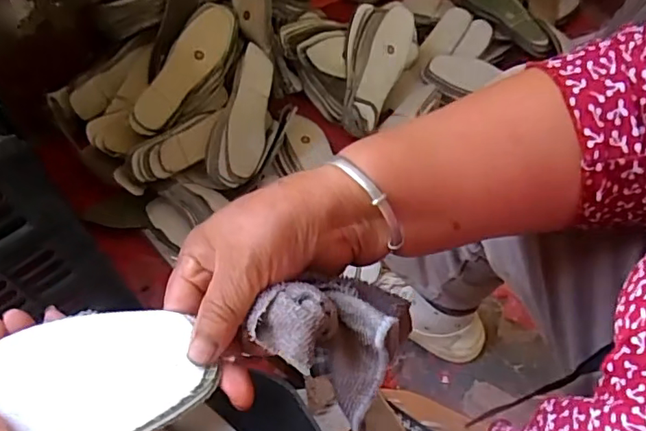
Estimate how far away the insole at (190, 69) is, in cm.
91.0
